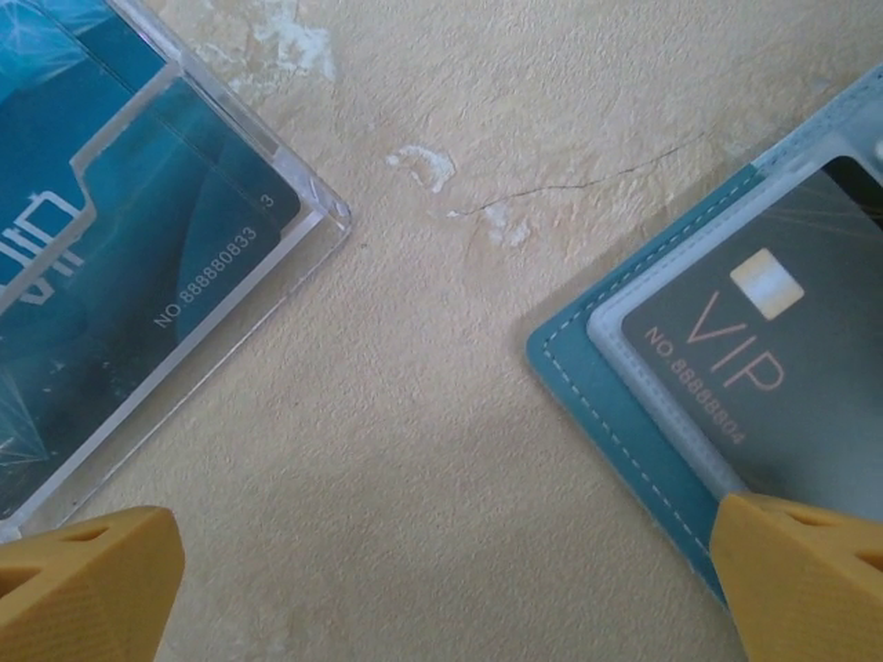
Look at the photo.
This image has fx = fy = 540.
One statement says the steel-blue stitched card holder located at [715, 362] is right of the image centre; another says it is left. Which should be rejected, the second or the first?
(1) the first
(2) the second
2
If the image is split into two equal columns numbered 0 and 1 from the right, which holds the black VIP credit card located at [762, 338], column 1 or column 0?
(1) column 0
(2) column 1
1
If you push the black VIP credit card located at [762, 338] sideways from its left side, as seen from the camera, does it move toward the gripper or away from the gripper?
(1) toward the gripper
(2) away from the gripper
2
